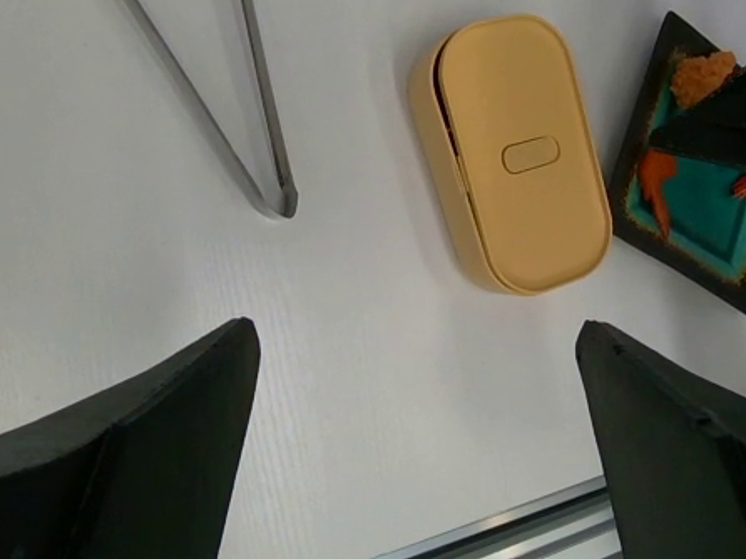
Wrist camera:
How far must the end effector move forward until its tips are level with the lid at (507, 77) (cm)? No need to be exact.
30 cm.
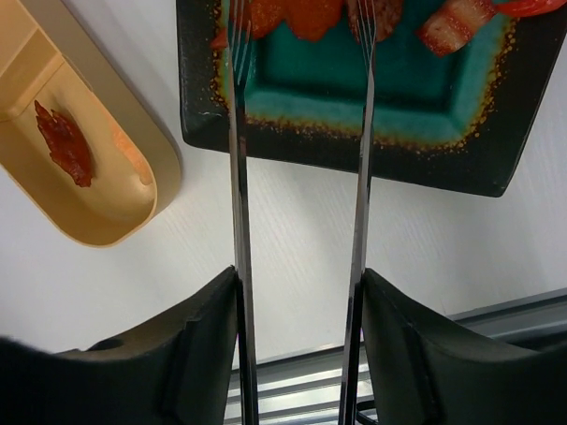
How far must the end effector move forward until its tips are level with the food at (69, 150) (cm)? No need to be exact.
14 cm.
